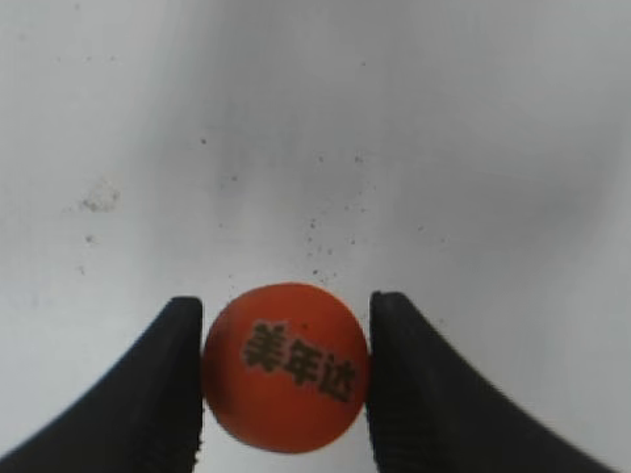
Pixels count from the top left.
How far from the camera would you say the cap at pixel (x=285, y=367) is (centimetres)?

10.4 centimetres

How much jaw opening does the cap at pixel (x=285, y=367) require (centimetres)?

2.8 centimetres

